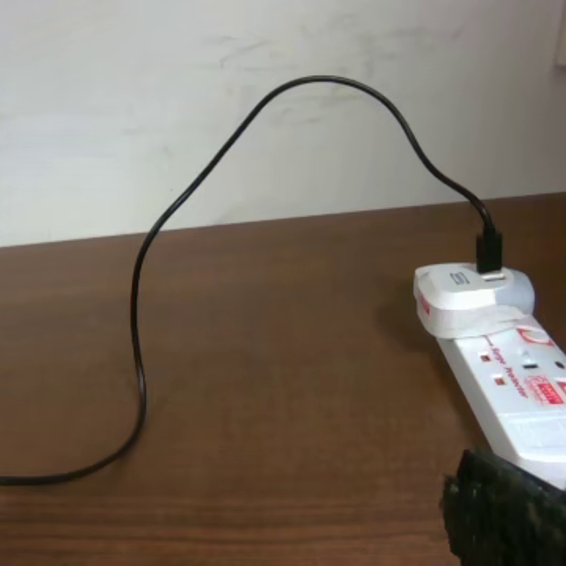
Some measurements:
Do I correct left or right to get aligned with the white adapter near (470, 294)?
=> Right.
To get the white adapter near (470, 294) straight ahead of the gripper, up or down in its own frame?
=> Down.
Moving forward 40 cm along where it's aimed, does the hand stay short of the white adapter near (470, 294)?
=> No.
